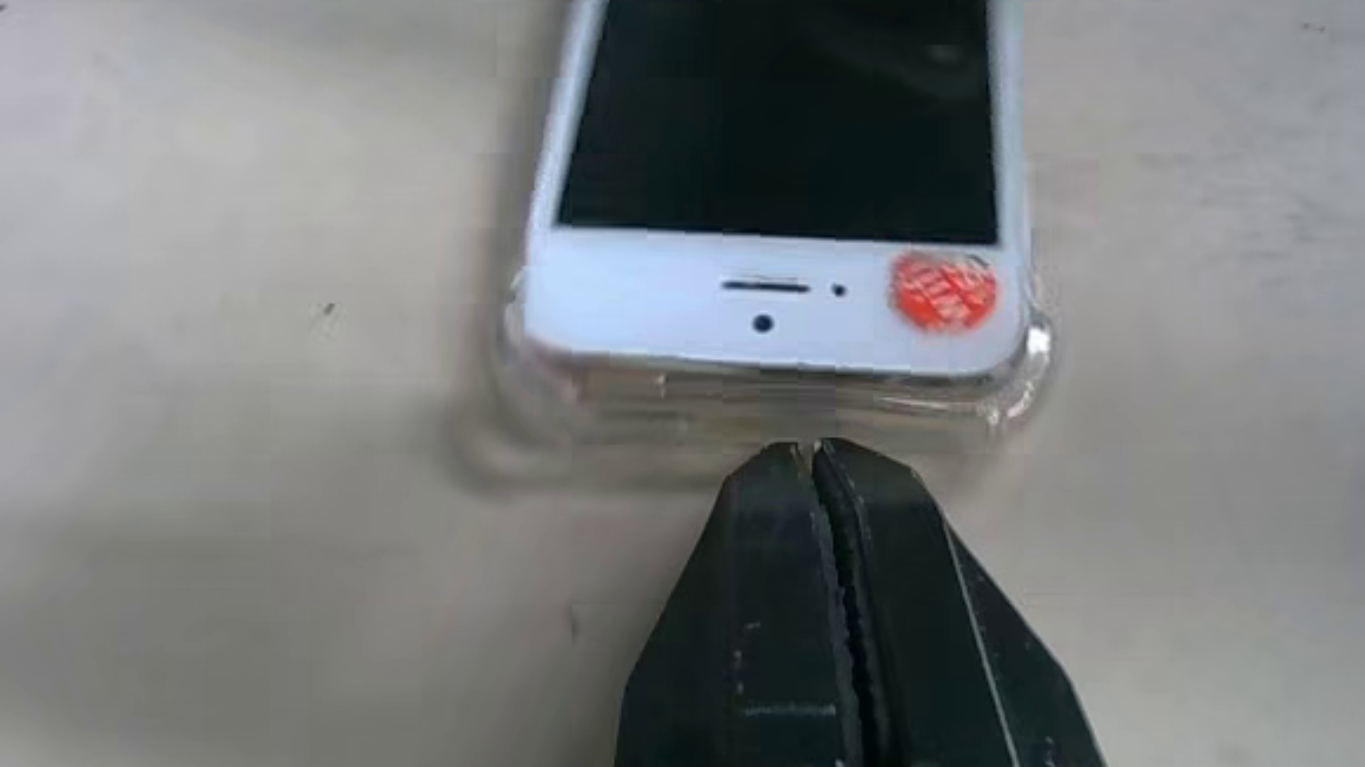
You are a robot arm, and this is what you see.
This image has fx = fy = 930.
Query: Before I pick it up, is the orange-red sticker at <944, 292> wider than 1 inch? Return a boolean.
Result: false
